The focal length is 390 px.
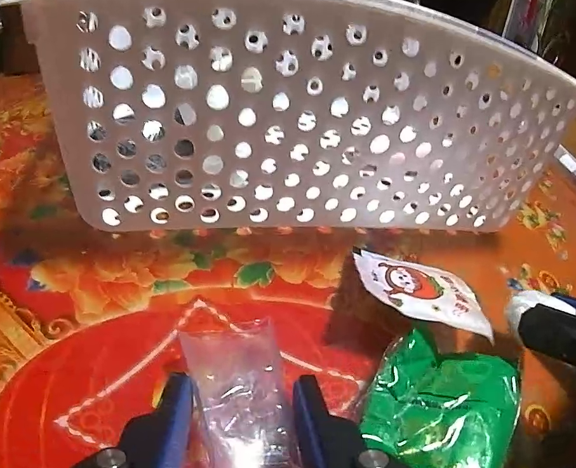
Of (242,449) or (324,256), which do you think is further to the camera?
(324,256)

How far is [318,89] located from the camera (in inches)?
5.58

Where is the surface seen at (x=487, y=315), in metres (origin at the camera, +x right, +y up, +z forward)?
(0.111, -0.041, 0.192)

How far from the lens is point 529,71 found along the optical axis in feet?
0.48

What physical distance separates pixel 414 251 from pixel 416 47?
4.77 inches

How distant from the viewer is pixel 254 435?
0.375 ft

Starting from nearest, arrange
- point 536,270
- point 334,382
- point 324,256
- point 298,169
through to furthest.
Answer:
point 334,382 < point 298,169 < point 324,256 < point 536,270

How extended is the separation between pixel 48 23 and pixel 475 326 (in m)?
0.20

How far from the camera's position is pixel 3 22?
0.34 metres

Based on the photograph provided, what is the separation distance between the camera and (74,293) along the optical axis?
156mm

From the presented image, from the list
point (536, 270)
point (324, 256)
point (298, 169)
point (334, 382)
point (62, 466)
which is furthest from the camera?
point (536, 270)

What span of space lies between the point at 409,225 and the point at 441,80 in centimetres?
9.1

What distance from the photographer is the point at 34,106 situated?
1.013 feet

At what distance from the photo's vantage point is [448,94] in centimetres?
15.0

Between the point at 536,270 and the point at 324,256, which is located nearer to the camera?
the point at 324,256

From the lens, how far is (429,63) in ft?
0.46

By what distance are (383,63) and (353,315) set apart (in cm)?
11.0

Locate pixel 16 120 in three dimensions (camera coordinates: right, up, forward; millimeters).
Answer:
(-240, 113, 284)

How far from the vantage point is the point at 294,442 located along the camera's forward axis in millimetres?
117

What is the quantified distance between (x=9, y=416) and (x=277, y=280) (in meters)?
0.13

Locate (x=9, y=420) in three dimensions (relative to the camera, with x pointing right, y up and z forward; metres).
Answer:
(-0.102, -0.066, 0.104)

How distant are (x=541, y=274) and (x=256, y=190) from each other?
206mm

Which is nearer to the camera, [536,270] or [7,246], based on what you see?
[7,246]
